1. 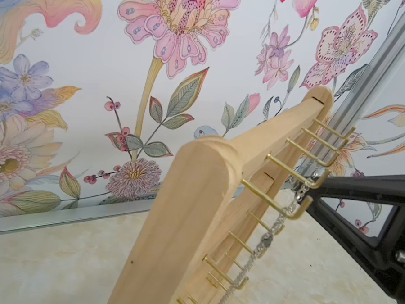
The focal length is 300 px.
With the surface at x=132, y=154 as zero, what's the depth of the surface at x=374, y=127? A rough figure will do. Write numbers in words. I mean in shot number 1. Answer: Twenty-four centimetres.
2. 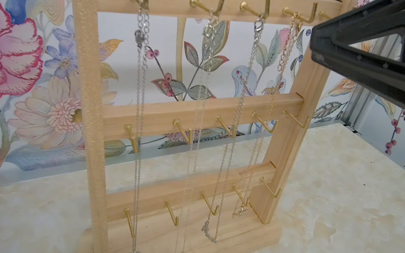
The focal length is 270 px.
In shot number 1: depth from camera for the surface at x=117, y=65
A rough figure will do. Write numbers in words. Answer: Thirty-four centimetres.
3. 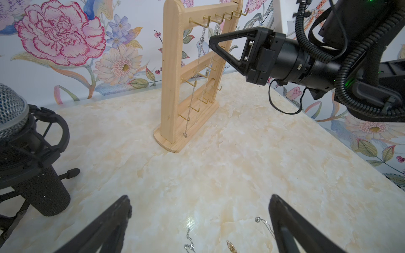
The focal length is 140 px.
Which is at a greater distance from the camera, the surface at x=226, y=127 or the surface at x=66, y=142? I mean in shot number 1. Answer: The surface at x=226, y=127.
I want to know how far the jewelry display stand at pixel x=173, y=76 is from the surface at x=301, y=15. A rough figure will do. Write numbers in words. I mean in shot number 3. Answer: Twenty centimetres.
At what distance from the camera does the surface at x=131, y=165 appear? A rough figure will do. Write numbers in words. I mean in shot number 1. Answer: Forty-five centimetres.
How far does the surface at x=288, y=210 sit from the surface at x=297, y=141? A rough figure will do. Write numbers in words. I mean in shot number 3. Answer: Forty-eight centimetres.
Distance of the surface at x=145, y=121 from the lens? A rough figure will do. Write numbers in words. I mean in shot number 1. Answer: Forty-one centimetres.
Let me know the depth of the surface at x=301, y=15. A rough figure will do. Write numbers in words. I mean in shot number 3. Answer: Nineteen centimetres.
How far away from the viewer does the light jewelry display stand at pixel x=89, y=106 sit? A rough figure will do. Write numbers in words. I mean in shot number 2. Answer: Nineteen centimetres.
